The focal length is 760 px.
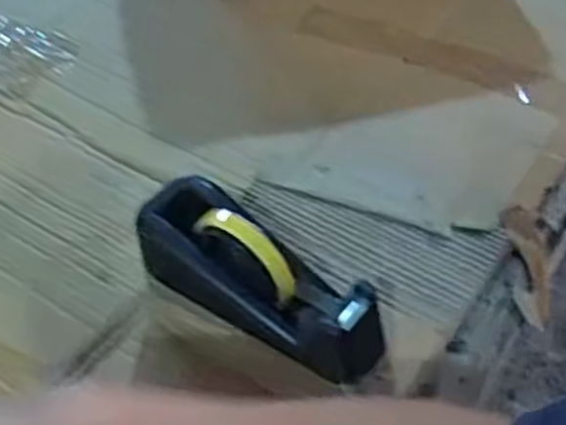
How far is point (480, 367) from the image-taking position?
0.588 m

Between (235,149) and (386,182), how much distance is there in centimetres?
15.4

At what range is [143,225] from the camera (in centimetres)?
54.5

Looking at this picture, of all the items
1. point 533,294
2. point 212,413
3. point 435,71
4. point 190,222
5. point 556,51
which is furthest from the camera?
point 556,51

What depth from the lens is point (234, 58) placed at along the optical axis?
0.836m

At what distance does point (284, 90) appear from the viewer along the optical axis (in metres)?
0.851

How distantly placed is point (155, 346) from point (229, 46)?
0.379 meters

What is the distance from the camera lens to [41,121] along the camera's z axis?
78.2cm

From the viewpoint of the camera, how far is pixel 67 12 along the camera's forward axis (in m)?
0.892

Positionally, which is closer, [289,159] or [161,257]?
[161,257]

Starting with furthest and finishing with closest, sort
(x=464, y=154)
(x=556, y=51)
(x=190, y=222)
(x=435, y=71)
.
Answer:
(x=556, y=51)
(x=435, y=71)
(x=464, y=154)
(x=190, y=222)

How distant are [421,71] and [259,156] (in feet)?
0.684

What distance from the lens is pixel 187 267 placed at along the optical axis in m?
0.543

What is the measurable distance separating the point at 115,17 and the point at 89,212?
0.983ft

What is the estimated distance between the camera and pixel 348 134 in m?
0.717

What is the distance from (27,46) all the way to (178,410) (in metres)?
0.667

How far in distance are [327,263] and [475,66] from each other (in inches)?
11.58

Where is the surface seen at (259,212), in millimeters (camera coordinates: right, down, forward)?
(-21, 0, 681)

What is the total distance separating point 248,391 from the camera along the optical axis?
57.7 cm

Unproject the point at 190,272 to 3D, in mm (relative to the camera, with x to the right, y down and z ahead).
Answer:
(-66, 43, 543)

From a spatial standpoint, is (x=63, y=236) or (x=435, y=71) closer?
(x=63, y=236)

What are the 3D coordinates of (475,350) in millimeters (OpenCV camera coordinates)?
(152, 109, 594)
